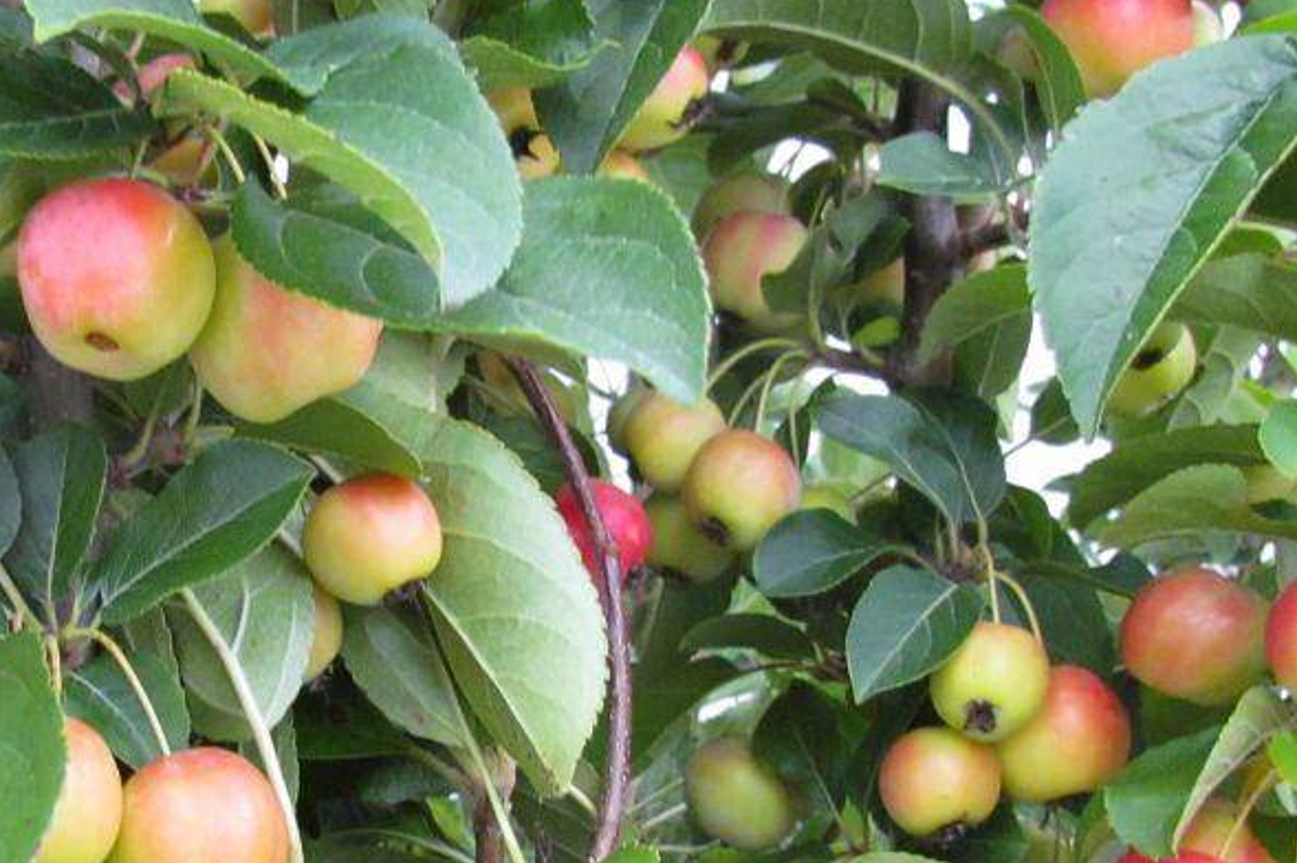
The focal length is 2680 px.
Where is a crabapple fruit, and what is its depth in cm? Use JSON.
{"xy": [115, 276], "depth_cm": 37.9}
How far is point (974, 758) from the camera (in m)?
0.483
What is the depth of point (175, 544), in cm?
40.3
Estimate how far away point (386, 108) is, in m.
0.361
